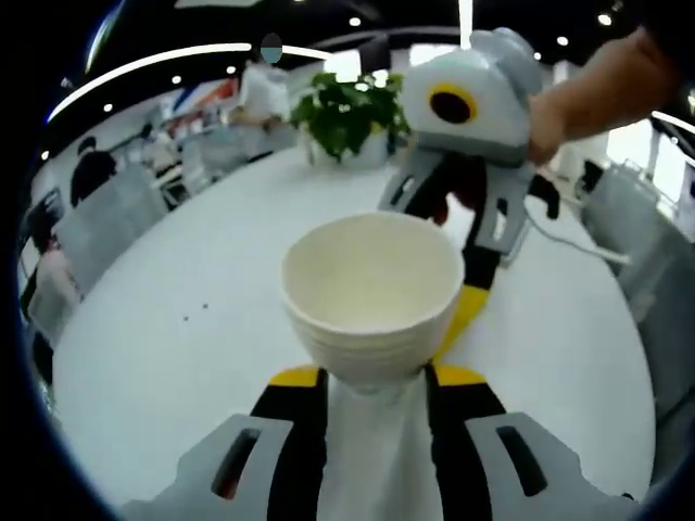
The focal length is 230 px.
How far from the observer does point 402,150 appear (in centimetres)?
61.7

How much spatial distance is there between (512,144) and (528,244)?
26.7 cm

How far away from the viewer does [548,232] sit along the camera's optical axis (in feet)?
1.079

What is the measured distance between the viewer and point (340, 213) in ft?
1.316

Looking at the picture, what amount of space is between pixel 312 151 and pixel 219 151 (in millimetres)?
2022

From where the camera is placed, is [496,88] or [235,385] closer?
[496,88]

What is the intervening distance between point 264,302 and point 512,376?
0.268 meters

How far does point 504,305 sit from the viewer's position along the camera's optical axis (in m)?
0.221

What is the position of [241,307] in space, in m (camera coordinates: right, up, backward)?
(-0.152, -0.048, -0.241)

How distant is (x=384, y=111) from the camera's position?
49.6cm

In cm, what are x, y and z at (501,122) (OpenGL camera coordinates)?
(7.0, 7.8, -9.1)

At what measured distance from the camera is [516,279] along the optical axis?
249 mm

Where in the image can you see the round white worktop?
(185, 326)

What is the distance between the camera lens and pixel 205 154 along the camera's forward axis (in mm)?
1669

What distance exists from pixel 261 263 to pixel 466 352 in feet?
0.925

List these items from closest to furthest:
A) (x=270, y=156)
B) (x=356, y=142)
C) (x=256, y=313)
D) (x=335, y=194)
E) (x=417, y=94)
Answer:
(x=417, y=94)
(x=256, y=313)
(x=335, y=194)
(x=356, y=142)
(x=270, y=156)

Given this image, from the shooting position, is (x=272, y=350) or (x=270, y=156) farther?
(x=270, y=156)

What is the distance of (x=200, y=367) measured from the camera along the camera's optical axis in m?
0.176

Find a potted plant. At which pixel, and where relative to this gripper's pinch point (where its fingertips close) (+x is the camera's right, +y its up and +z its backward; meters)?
(345, 114), offset (-0.057, 0.421, -0.348)
